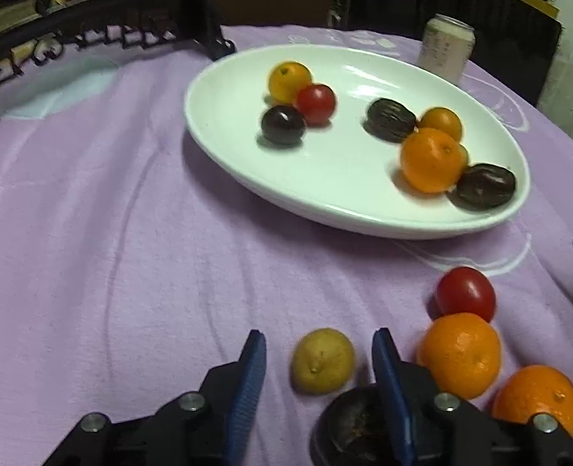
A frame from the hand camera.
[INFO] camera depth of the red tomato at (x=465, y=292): 5.4 in.
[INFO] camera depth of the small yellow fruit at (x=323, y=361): 4.5 in.
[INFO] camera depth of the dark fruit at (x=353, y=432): 3.7 in.
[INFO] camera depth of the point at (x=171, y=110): 10.2 in.
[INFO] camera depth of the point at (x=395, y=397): 3.1 in.
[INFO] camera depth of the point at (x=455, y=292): 5.5 in.
